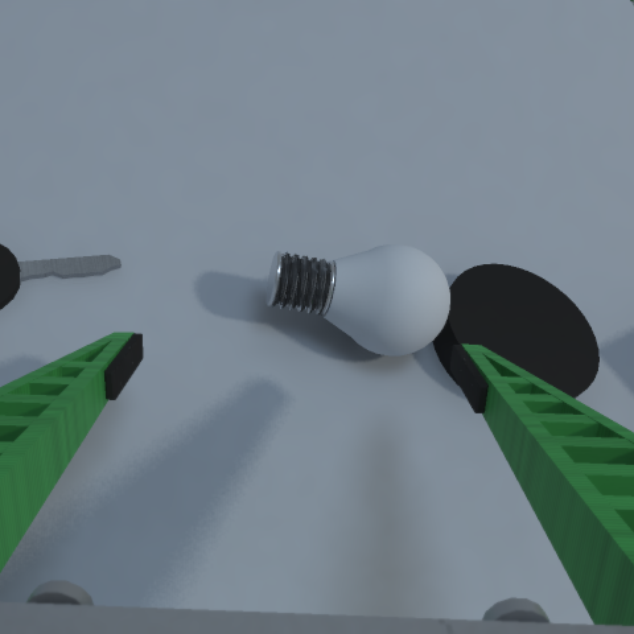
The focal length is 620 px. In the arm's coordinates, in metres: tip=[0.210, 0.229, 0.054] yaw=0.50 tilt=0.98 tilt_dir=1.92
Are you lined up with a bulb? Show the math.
Bulb: pixel (367, 295)
Going straight down, the gripper lands at: (266, 418)
Gap right in the image ≈ 0.022 m
Gap up in the image ≈ 0.028 m
Image right, in the arm's axes = (cos(yaw), sin(yaw)) = (cos(0.50), sin(0.50)) = (0.878, 0.479)
Image up, in the arm's axes = (-sin(yaw), cos(yaw)) = (-0.479, 0.878)
Move = gap right × image right + gap up × image up = 0.022 × (0.878, 0.479) + 0.028 × (-0.479, 0.878) = (0.006, 0.035) m
New position = tip + move = (0.210, 0.229) + (0.006, 0.035) = (0.216, 0.264) m
Distance to move = √(0.006² + 0.035²) = 0.036 m
Lined up (within 0.02 m)? 0.036 ≥ 0.02, so no
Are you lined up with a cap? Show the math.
Cap: pixel (521, 325)
Going straight down, the gripper lands at: (266, 418)
Gap right in the image ≈ 0.078 m
Gap up in the image ≈ 0.039 m
Image right, in the arm's axes = (cos(yaw), sin(yaw)) = (cos(0.50), sin(0.50)) = (0.878, 0.479)
Image up, in the arm's axes = (-sin(yaw), cos(yaw)) = (-0.479, 0.878)
Move = gap right × image right + gap up × image up = 0.078 × (0.878, 0.479) + 0.039 × (-0.479, 0.878) = (0.050, 0.072) m
New position = tip + move = (0.210, 0.229) + (0.050, 0.072) = (0.260, 0.301) m
Distance to move = √(0.050² + 0.072²) = 0.088 m
Lined up (within 0.02 m)? 0.088 ≥ 0.02, so no
